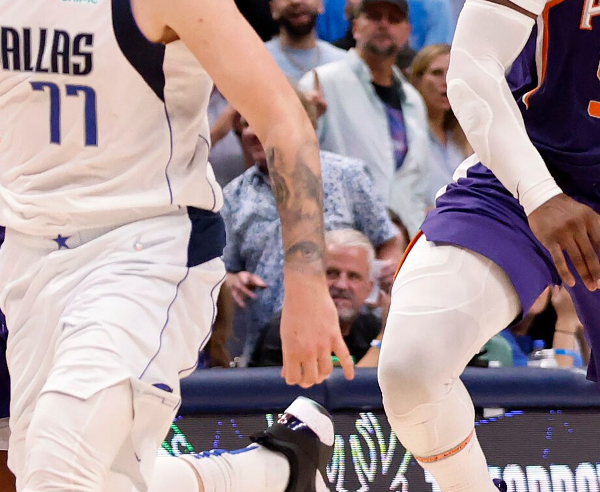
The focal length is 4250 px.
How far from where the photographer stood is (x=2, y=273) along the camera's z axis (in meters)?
10.1

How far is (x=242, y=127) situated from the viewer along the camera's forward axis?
21.9m

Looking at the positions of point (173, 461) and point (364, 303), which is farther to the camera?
point (364, 303)

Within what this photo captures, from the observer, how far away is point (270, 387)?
17.5m

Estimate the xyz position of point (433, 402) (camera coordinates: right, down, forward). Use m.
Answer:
(0.35, 0.40, 11.05)

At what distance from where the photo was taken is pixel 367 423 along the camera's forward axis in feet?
58.9

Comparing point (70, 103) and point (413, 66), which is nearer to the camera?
point (70, 103)

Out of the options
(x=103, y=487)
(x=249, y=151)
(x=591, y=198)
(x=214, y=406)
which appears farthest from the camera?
(x=249, y=151)

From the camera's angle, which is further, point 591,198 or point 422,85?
point 422,85

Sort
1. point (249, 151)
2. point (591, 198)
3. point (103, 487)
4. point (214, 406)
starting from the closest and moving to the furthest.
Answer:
point (103, 487) → point (591, 198) → point (214, 406) → point (249, 151)

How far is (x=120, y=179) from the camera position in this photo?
967cm

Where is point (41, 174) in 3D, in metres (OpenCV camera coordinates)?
(-0.59, -0.16, 9.78)

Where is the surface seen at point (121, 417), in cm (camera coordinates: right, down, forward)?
(-39, 37, 927)

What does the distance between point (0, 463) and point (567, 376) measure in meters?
7.10

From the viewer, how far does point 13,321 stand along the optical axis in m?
10.0

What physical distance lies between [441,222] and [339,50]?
12436 mm

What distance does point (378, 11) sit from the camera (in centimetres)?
2263

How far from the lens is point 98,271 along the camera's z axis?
9.58 m

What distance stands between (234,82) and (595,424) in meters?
9.58

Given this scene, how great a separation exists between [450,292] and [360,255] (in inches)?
321

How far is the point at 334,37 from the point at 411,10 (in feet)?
2.71

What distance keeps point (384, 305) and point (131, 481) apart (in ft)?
35.6

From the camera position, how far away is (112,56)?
9549 millimetres
